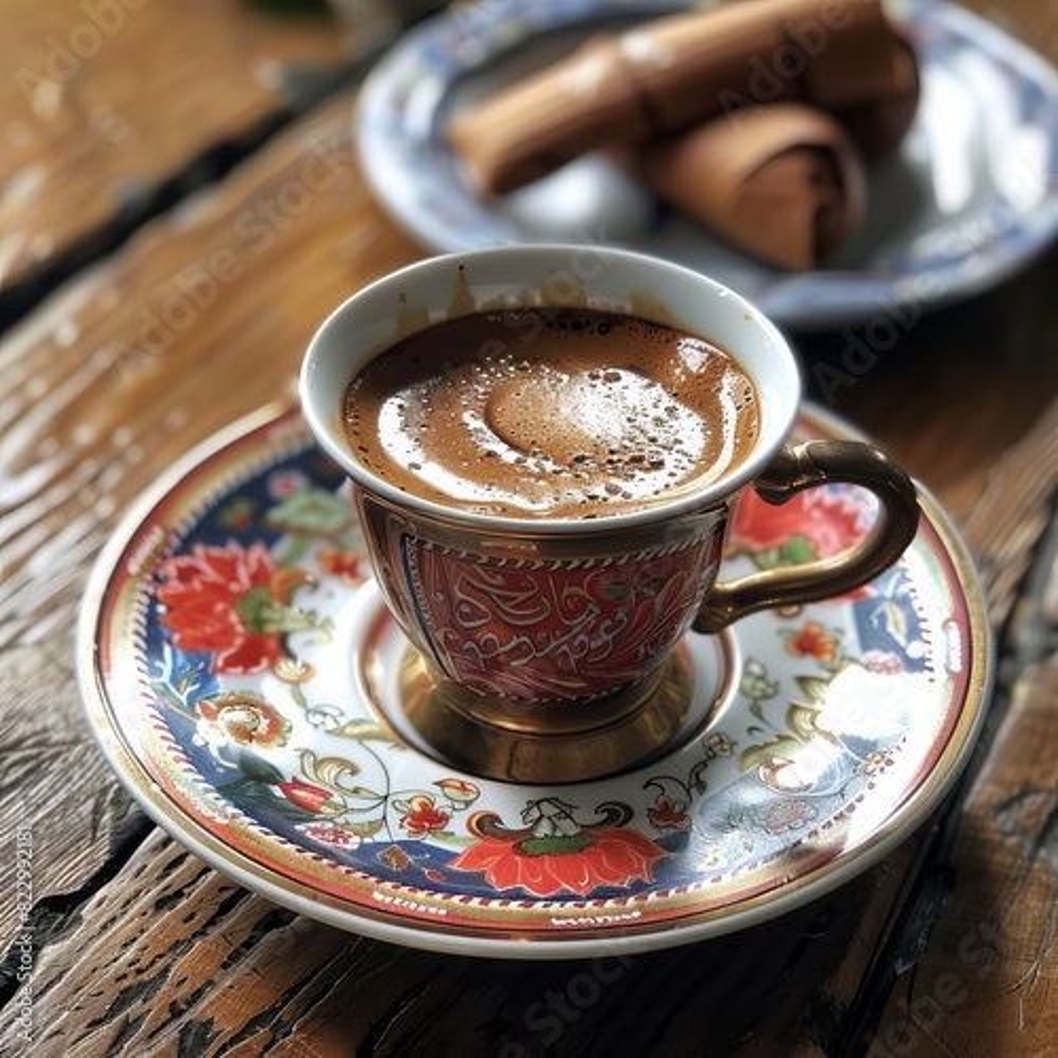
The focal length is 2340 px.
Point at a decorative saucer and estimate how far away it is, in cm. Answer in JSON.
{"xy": [472, 855], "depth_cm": 28.6}
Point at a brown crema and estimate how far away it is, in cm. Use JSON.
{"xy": [553, 415], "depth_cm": 30.9}
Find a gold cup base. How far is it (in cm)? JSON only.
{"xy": [546, 726], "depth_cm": 30.7}
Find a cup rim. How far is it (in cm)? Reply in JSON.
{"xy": [553, 523], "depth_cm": 27.8}
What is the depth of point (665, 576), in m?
0.29
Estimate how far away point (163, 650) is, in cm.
31.4
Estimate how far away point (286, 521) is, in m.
0.34
